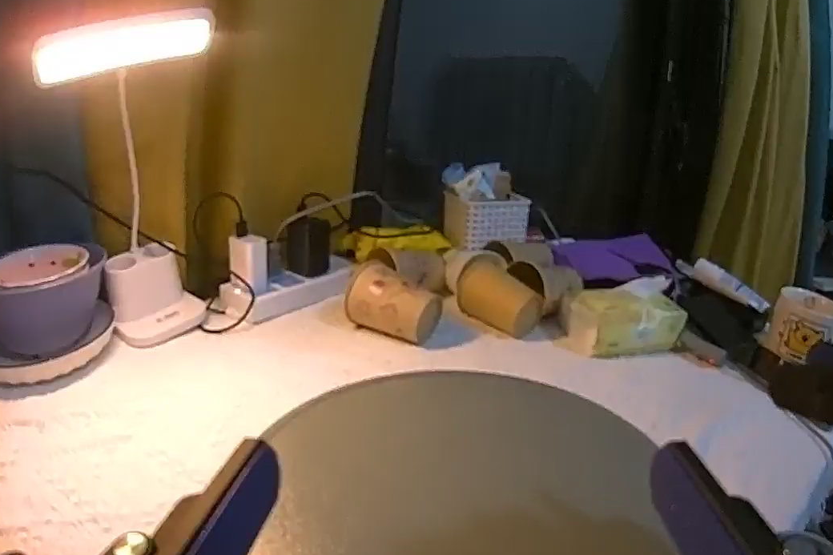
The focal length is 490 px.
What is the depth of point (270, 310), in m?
0.523
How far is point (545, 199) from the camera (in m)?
1.069
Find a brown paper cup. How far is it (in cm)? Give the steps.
Position in the image: (381, 299)
Opposite edges: (350, 284), (435, 329)
Size in the image = √((435 - 350)² + (329 - 284)²) = 96 px
Physical size ≈ 10.0 cm
Distance from the camera = focal length · physical size / size in the image = 490 · 10.0 / 96 = 51.0 cm
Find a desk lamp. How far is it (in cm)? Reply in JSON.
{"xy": [150, 299], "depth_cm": 45.8}
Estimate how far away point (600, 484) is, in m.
0.323
